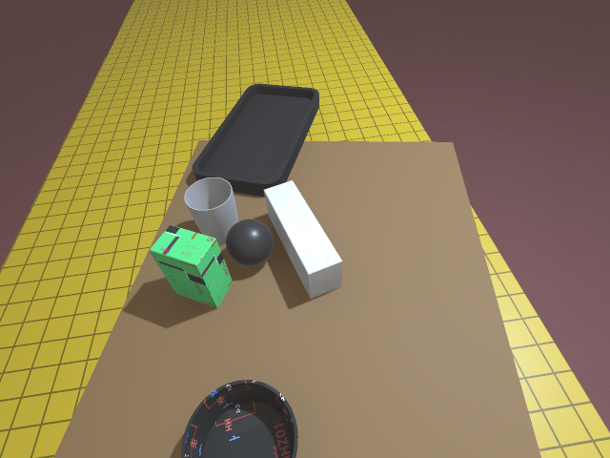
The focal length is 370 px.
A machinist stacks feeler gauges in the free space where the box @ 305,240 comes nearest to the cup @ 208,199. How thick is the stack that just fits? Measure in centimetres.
3.8 cm.

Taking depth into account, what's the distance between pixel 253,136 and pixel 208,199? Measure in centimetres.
18.1 cm.

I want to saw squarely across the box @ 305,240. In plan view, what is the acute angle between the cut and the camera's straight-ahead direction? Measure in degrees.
67 deg.

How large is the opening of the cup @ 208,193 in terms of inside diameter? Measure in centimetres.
5.5 cm.

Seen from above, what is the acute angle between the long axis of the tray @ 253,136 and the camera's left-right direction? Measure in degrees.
75 deg.

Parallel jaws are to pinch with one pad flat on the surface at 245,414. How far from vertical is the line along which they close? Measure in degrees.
0 deg.

